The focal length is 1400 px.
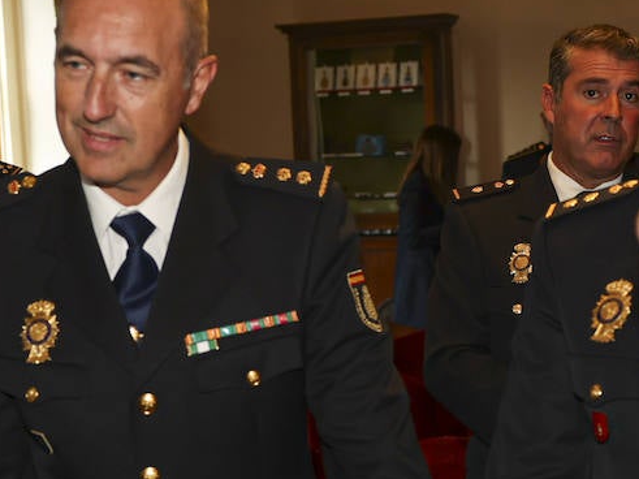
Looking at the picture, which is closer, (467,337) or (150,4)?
(150,4)

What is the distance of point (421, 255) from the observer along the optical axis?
6415 millimetres

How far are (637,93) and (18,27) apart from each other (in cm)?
567

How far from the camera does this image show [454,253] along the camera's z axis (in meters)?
3.46

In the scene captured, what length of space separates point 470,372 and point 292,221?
3.72ft

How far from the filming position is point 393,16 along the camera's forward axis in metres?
9.35

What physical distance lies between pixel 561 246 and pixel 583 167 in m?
1.43

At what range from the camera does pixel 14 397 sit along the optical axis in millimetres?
1979

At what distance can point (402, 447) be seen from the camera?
77.1 inches

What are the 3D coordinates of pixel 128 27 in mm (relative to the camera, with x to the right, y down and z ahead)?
(-269, -297, 1997)

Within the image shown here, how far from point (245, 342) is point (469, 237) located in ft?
5.09

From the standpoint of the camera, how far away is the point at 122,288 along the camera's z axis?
6.72 ft

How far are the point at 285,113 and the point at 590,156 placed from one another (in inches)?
252

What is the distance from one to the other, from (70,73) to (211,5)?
7909 millimetres

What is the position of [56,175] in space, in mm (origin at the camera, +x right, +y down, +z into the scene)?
(-400, -97, 2150)

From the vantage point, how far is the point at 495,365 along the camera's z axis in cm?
313

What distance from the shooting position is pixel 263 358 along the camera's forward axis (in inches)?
78.3

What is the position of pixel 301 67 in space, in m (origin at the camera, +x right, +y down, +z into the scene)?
(-0.12, -1.10, 9.06)

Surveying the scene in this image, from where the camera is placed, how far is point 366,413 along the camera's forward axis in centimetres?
196
